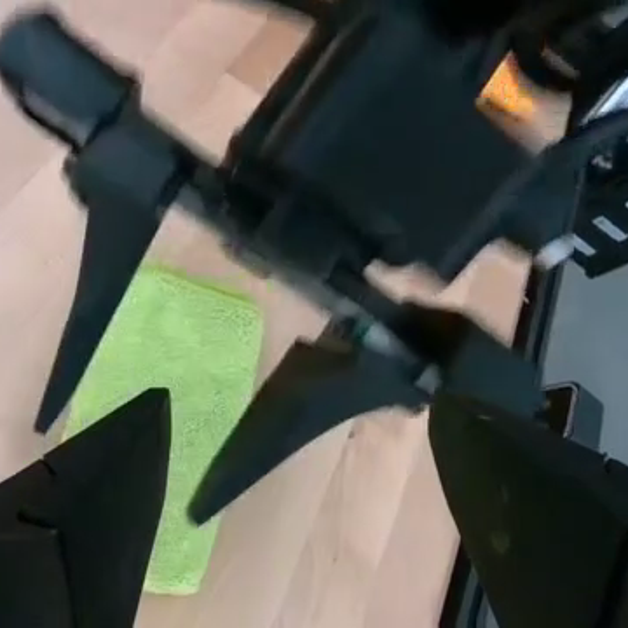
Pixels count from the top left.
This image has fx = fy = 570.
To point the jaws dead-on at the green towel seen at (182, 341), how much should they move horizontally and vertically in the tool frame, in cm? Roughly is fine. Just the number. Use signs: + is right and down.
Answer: [-5, 6]
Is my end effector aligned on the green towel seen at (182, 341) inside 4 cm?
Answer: no
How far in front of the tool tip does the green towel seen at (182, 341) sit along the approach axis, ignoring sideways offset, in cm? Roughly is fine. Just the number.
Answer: 20
